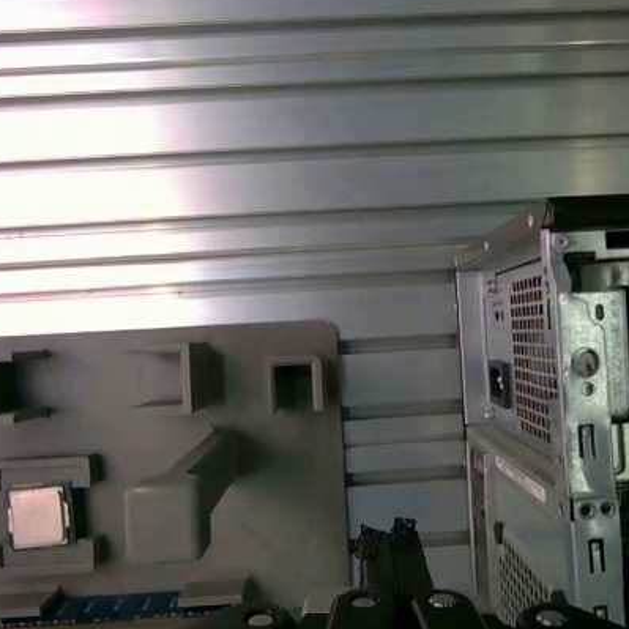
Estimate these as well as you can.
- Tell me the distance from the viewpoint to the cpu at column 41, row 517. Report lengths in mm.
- About 349 mm.
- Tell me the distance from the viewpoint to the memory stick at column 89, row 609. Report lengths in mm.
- About 348 mm.
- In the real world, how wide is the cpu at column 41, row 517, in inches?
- About 1.3 in.
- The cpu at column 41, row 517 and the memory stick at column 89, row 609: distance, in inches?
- About 2.3 in.
